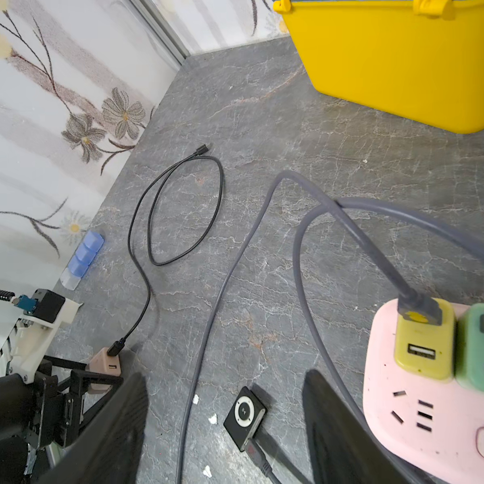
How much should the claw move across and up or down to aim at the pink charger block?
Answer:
right 14.4 centimetres; down 7.7 centimetres
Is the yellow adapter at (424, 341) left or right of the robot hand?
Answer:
right
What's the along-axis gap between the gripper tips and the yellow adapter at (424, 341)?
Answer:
4.6 centimetres
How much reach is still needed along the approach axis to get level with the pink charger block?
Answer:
2.8 centimetres
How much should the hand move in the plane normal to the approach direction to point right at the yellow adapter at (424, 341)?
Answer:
right 11.0 centimetres; down 2.7 centimetres
